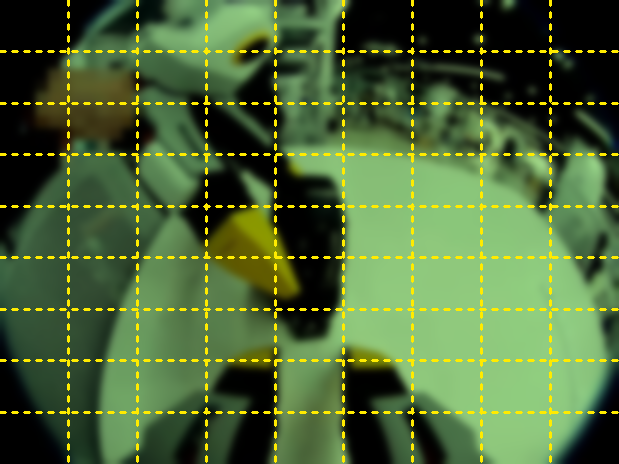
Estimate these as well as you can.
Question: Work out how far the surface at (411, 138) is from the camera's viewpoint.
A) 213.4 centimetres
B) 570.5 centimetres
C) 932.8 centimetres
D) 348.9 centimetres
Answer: D

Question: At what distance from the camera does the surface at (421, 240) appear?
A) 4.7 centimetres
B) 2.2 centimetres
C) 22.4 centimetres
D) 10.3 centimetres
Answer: C

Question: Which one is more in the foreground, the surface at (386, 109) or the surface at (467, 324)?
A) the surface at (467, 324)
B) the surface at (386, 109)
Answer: A

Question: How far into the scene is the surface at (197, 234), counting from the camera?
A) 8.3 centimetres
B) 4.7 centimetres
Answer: A

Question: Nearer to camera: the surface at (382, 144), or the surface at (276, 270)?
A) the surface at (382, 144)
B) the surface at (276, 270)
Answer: B

